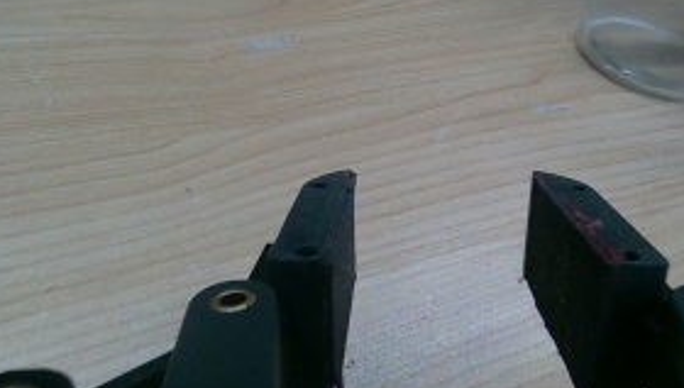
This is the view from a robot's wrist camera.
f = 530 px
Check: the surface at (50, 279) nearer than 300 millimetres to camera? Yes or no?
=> yes
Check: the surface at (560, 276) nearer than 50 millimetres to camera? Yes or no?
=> no
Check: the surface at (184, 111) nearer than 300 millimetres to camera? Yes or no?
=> yes
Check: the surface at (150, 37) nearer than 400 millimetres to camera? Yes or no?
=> yes
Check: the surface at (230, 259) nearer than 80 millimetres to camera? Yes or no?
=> no
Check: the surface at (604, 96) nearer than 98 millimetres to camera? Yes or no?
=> no
